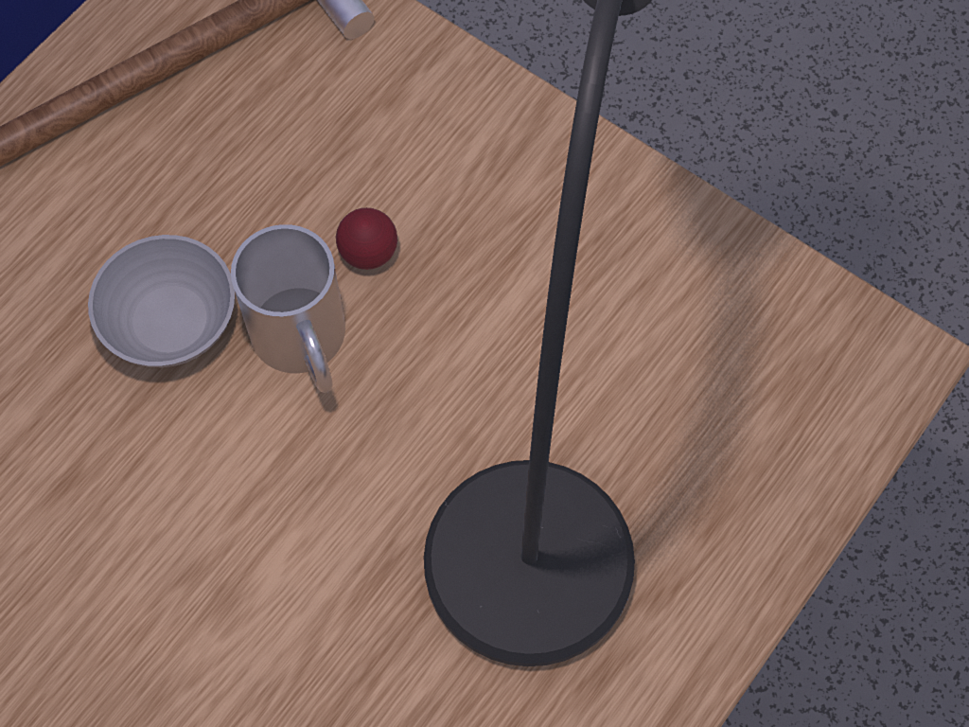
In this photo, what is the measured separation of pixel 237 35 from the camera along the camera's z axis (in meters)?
1.170

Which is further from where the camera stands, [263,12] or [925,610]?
[925,610]

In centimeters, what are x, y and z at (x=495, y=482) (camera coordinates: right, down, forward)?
(0.7, 7.7, 102.3)

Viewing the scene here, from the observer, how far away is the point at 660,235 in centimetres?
111.7

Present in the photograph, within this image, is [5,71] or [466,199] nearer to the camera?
[466,199]

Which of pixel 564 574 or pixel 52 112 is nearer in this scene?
pixel 564 574

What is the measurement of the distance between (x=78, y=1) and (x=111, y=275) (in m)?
0.483

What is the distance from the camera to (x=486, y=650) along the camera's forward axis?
0.981 meters

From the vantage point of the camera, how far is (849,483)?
1042 mm

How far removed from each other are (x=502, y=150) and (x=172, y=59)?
0.250 meters

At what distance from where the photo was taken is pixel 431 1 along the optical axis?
1.971m

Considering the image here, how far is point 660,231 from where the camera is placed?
1.119 metres

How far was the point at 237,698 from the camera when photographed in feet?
3.227

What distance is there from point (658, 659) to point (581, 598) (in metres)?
0.062

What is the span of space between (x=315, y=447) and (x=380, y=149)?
23.4cm

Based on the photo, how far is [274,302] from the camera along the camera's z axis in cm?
109.1

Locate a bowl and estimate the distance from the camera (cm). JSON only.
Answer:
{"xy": [161, 301], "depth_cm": 109.1}

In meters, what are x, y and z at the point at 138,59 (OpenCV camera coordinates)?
(-0.251, -0.221, 1.148)
